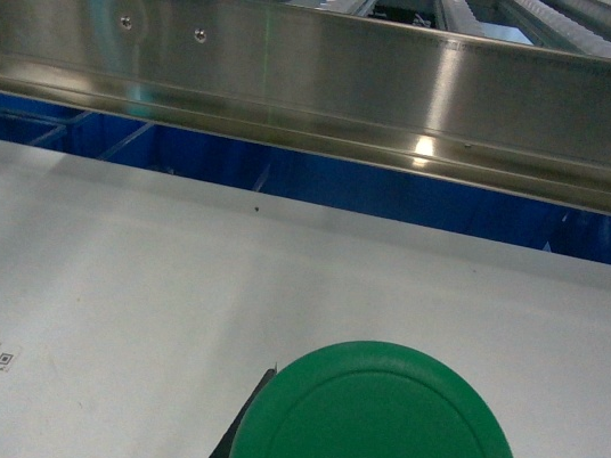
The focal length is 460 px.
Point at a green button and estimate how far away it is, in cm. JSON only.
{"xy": [374, 450], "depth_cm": 6.4}
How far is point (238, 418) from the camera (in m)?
0.073
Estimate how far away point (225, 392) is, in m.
0.305
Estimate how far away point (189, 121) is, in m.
0.365
